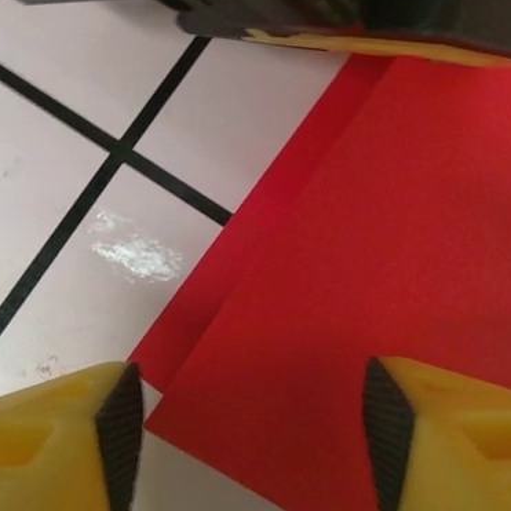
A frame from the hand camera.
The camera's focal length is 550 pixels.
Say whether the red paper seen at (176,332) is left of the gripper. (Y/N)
Y
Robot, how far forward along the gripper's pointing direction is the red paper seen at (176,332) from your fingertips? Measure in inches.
1 inch
